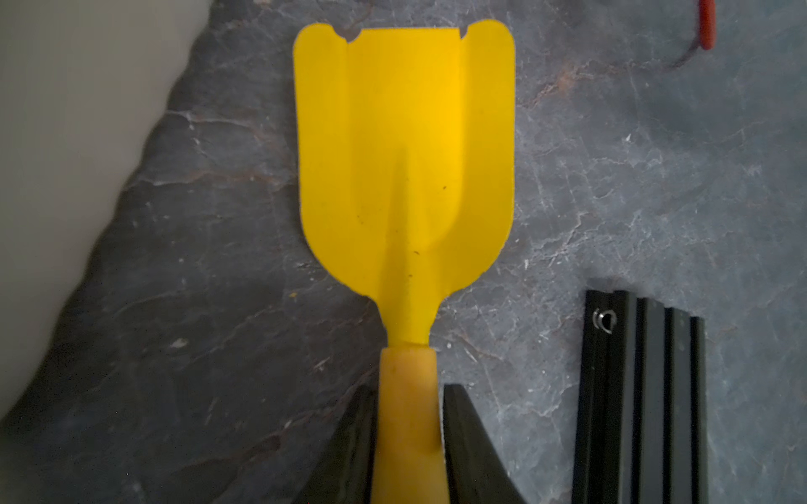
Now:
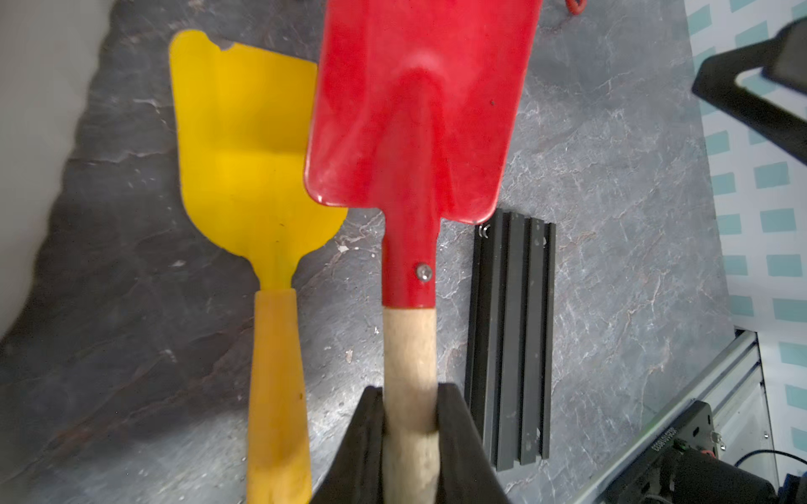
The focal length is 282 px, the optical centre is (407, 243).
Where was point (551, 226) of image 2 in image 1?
[697, 321]
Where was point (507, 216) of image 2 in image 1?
[642, 303]
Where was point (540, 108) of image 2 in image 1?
[663, 157]
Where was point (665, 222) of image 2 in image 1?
out of view
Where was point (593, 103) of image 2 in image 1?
[725, 155]
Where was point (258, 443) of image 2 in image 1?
out of view
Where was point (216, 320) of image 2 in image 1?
[217, 437]
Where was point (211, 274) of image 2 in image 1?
[222, 362]
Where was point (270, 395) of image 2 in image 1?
out of view
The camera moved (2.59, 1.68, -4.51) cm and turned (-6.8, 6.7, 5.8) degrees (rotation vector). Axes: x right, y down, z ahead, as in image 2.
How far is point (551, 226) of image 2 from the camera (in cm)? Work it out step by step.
Same point in image 1: (697, 321)
Lens distortion: small
With the camera's turn undone = (697, 321) rotated by (6.8, -6.7, -5.8) degrees = (636, 256)
Parallax in x = 636 - 551 = 85 px
Pixels from centre = 636 - 407 = 229 px
Depth = (focal length * move right - pixels from centre * move ahead) / parallax = (282 * 2.59 - 229 * (-4.51)) / 85 = (730.38 - (-1032.79)) / 85 = 1763.17 / 85 = 20.7 cm
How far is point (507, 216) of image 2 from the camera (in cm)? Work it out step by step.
Same point in image 1: (642, 303)
Lens distortion: small
With the camera's turn undone = (642, 303) rotated by (6.8, -6.7, -5.8) degrees = (591, 245)
Parallax in x = 591 - 507 = 84 px
Pixels from centre = 591 - 407 = 184 px
Depth = (focal length * move right - pixels from centre * move ahead) / parallax = (282 * 2.59 - 184 * (-4.51)) / 84 = (730.38 - (-829.84)) / 84 = 1560.22 / 84 = 18.6 cm
